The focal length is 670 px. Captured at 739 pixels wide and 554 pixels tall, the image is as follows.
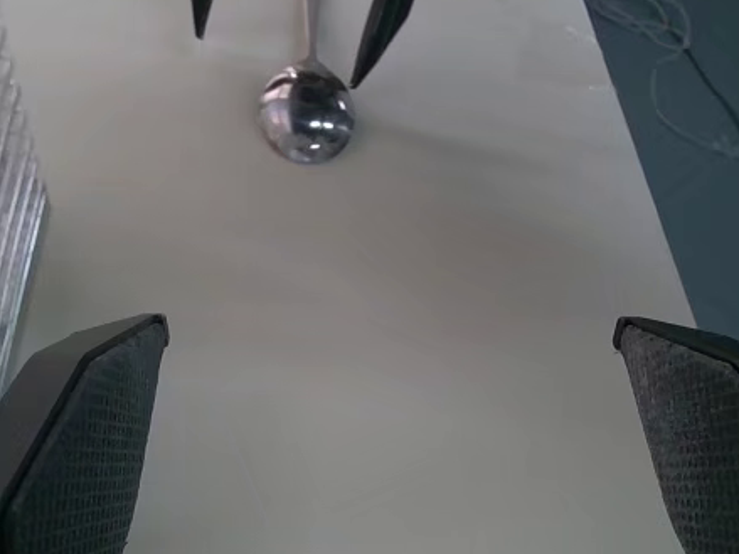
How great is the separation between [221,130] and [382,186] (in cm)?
7.4

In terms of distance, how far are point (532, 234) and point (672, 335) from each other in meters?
0.211

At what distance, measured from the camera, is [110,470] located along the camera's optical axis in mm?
75

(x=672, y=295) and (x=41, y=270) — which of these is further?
(x=672, y=295)

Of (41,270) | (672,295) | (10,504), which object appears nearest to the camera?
(10,504)

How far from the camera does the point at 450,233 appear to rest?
286mm

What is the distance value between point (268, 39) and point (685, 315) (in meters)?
0.231

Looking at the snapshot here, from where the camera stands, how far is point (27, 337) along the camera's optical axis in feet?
0.691

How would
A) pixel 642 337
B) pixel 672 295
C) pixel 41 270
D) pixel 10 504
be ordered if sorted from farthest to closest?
pixel 672 295, pixel 41 270, pixel 642 337, pixel 10 504

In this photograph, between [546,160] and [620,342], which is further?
[546,160]

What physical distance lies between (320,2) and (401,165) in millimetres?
116

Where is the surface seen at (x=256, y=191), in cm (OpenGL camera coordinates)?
(-4.7, 3.5, -27.4)

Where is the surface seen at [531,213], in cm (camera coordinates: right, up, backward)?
(7.2, 2.9, -30.5)

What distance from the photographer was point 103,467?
74 mm

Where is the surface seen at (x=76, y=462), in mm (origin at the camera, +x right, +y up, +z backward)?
(-30, -19, -67)

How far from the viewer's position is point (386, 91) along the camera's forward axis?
0.327m

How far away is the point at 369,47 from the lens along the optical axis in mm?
291

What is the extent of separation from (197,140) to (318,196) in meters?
0.057

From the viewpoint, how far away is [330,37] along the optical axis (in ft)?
1.112

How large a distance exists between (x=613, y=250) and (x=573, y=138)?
0.070 meters

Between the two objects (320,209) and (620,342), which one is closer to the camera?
(620,342)

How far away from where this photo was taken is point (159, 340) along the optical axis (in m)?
0.096

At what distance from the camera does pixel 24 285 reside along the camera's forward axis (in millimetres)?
220
